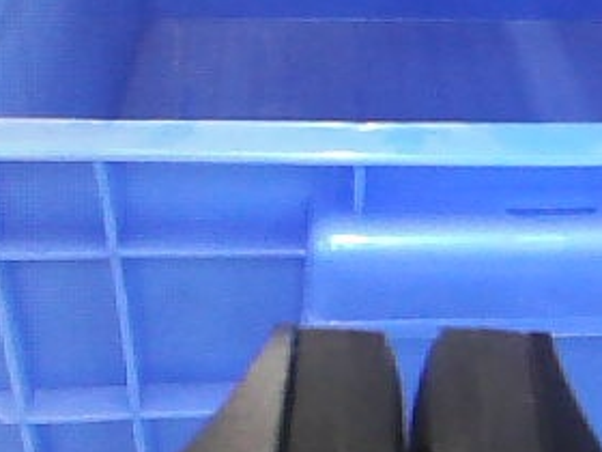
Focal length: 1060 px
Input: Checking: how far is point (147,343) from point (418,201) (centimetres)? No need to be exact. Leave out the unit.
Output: 8
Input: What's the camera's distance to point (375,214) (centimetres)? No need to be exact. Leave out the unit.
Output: 23
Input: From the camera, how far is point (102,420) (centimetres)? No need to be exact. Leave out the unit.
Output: 27
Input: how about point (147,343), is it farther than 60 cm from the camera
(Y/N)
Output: N
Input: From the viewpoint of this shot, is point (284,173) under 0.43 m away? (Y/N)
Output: Y
